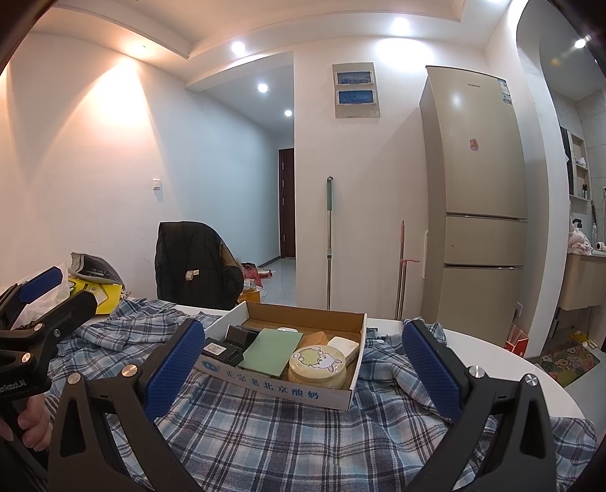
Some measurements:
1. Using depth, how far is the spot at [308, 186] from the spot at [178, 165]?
1.43 metres
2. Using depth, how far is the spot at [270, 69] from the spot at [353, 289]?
2.20 metres
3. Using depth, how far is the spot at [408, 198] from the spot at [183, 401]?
1.60 metres
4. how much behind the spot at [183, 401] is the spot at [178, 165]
1.84 metres
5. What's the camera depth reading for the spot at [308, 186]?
1.67 metres
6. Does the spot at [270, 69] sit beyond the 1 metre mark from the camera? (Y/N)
Y
